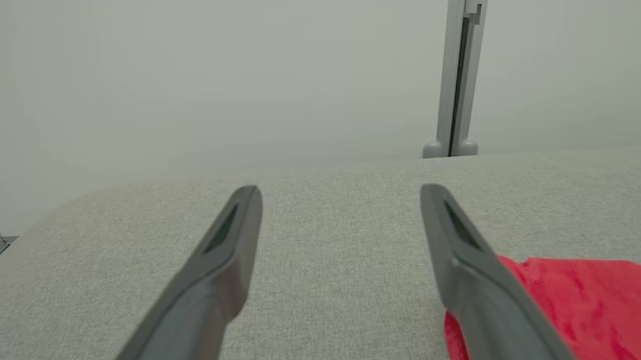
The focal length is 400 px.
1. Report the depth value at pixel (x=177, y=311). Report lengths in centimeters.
6.9 centimeters
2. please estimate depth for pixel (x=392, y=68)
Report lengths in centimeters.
73.8 centimeters
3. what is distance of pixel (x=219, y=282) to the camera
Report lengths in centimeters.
7.6 centimeters
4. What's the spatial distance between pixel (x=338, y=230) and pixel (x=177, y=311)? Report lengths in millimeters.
294 millimeters
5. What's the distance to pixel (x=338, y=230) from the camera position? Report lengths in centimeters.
35.9 centimeters
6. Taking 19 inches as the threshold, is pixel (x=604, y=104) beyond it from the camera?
yes
